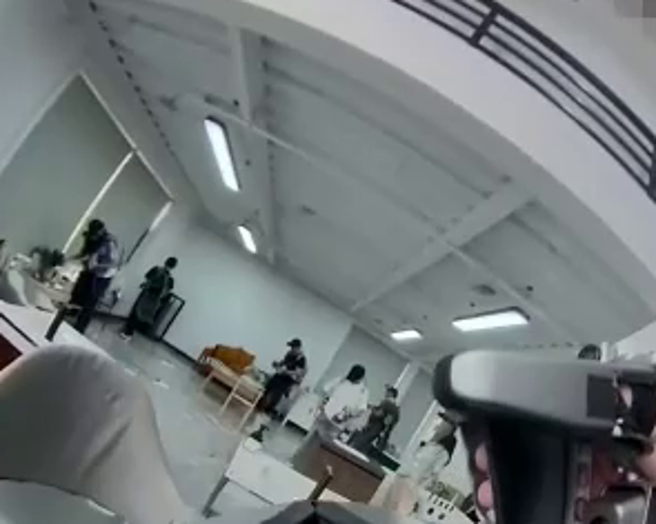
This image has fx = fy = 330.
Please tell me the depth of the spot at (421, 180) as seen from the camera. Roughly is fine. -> 2.6 m
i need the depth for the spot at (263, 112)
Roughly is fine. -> 2.9 m
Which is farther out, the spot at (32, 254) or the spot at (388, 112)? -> the spot at (32, 254)
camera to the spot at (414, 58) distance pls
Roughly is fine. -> 1.6 m
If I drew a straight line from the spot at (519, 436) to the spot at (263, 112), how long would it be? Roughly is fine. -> 3.1 m
